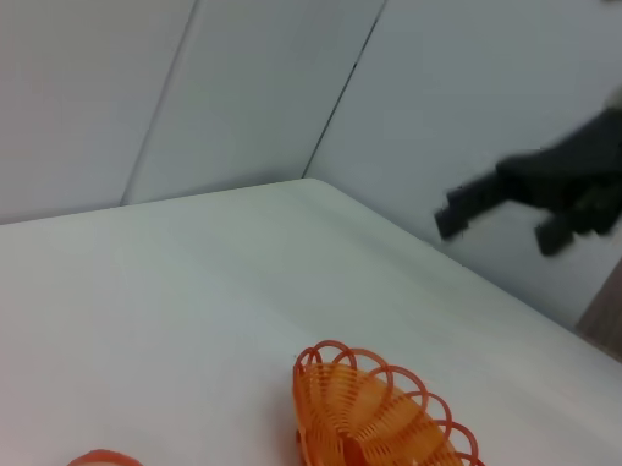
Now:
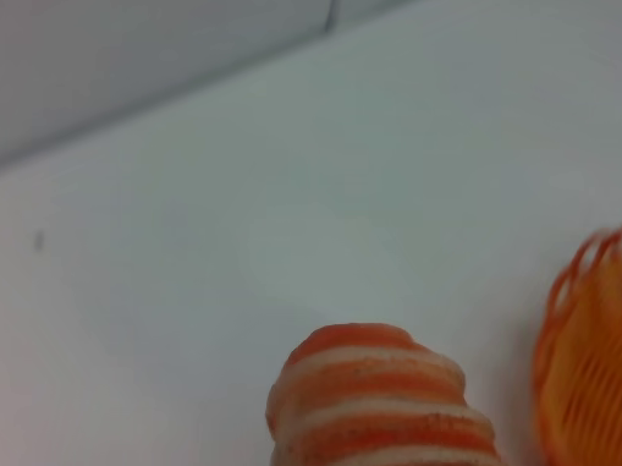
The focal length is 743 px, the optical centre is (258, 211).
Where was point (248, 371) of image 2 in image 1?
[23, 427]
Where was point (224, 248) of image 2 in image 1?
[16, 338]
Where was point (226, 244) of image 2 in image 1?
[19, 335]
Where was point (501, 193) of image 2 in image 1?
[237, 333]
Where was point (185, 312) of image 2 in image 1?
out of view
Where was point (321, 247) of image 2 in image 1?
[96, 349]
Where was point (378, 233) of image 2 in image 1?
[141, 345]
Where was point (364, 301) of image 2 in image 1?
[123, 391]
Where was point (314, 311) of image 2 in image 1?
[83, 392]
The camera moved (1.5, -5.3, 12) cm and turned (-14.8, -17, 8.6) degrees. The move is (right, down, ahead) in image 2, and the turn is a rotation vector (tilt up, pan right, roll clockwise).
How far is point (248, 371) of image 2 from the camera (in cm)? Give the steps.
Match in image 1: (23, 427)
Lens distortion: small
Corrected for the turn = (23, 427) rotated by (14.8, 17, -8.6) degrees = (274, 238)
Disparity in y = 238 - 371 = -133 px
Pixels from centre = 238 - 211 = 27 px
Depth = (focal length × move down - pixels from centre × move ahead) / disparity = (743 × (-5.3) - 27 × 12) / (-133) = (-3937.9 - 324) / (-133) = -4261.9 / (-133) = 32.0 cm
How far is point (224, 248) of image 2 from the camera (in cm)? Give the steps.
Match in image 1: (16, 338)
Lens distortion: small
Corrected for the turn = (16, 338) rotated by (14.8, 17, -8.6) degrees = (253, 159)
Disparity in y = 159 - 248 = -89 px
Pixels from centre = 159 - 211 = -52 px
Depth = (focal length × move down - pixels from centre × move ahead) / disparity = (743 × (-5.3) - (-52) × 12) / (-89) = (-3937.9 - (-624)) / (-89) = -3313.9 / (-89) = 37.2 cm
